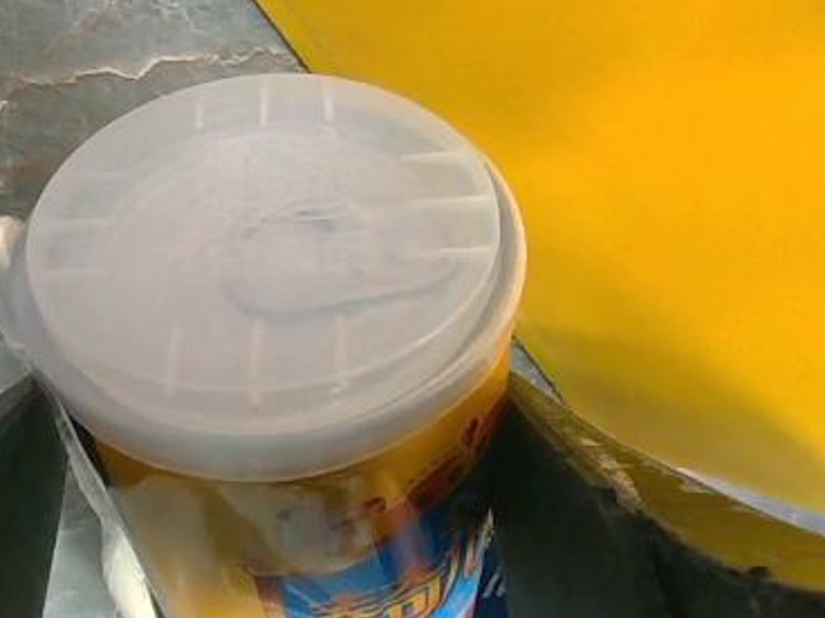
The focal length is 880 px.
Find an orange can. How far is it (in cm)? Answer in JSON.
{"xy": [263, 281], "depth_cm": 11.1}
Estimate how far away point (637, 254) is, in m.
0.197
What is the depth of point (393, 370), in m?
0.104
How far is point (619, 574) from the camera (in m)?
0.090
